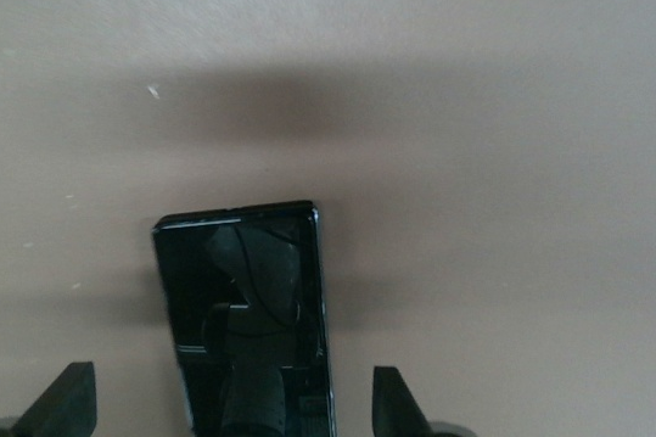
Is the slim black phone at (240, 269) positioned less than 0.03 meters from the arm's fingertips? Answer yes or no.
no
